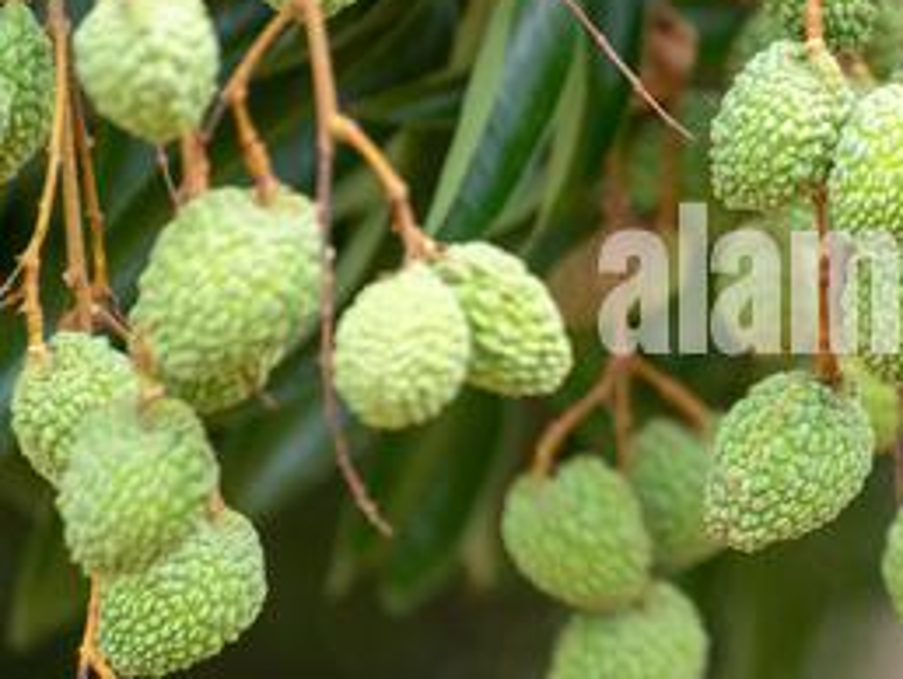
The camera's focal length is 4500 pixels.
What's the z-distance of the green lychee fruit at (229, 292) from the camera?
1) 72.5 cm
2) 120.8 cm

1

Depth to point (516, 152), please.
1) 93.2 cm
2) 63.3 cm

1

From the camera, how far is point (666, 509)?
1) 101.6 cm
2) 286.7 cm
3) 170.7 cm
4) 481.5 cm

1

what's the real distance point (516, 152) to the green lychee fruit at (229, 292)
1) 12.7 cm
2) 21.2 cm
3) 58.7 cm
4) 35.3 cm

2

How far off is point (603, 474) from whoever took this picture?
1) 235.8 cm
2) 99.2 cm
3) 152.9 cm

2

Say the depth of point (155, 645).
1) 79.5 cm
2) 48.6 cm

1

